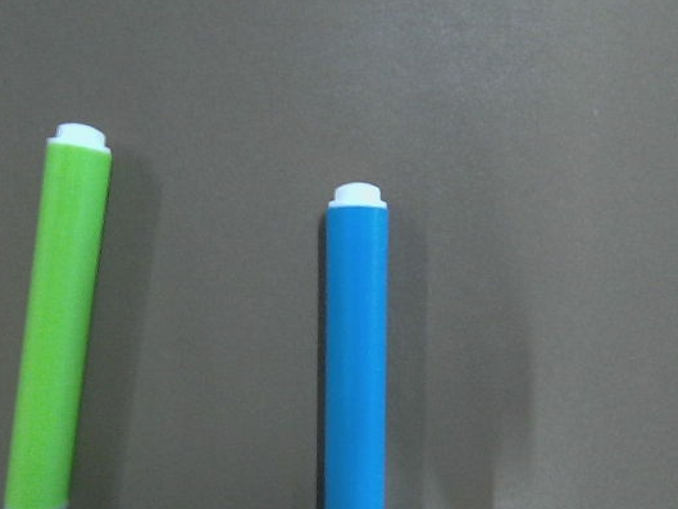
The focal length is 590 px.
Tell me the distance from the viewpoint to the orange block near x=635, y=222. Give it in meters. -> I can't spot any orange block.
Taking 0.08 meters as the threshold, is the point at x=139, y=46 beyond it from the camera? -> Yes.
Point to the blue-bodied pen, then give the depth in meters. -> x=354, y=377, 0.147 meters
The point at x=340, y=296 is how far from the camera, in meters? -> The range from the camera to the point at x=340, y=296 is 0.148 meters.
